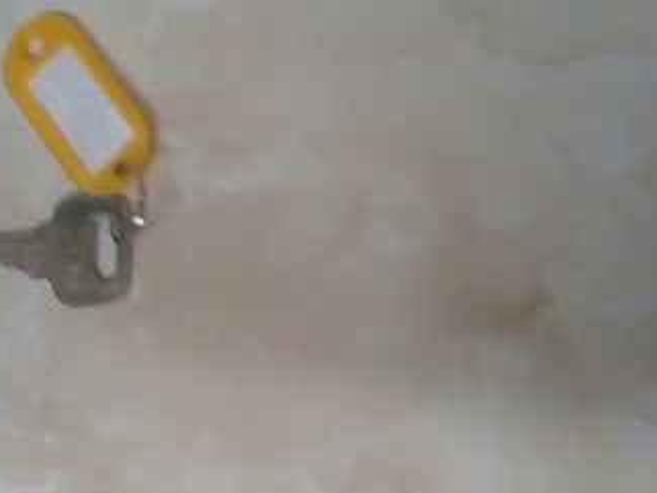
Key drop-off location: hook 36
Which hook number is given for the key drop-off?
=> Hook 36
Work out how far the point at [269, 13] is from the camera's viewpoint.
=> 17.6 centimetres
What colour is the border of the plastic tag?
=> Yellow
Checking: how far is the key @ [60, 256] from my camera right now?
=> 18.2 centimetres
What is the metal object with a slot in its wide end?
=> A key
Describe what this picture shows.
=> A metal key attached to a yellow plastic tag with a blank white label lies on a pale, mottled beige surface, partly cut off at the left edge.
the point at [404, 154] further than 30 centimetres from cam
=> no
